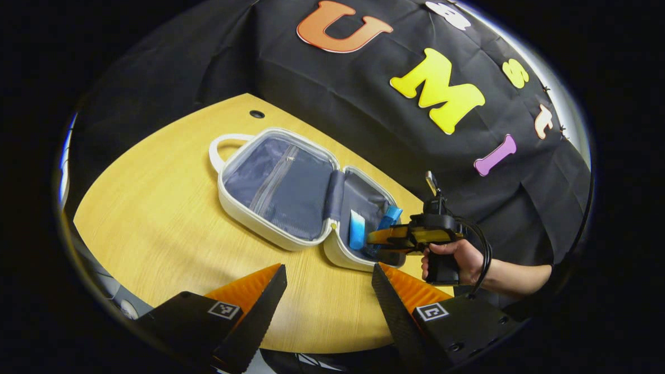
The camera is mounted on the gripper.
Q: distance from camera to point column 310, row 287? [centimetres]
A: 25.3 cm
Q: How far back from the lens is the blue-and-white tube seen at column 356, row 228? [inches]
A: 15.4 in
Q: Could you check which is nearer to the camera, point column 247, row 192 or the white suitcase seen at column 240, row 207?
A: The white suitcase seen at column 240, row 207
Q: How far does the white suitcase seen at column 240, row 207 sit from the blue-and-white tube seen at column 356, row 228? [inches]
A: 10.2 in
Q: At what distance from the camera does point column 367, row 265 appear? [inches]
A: 11.4 in
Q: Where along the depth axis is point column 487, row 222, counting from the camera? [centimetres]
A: 77.2 cm
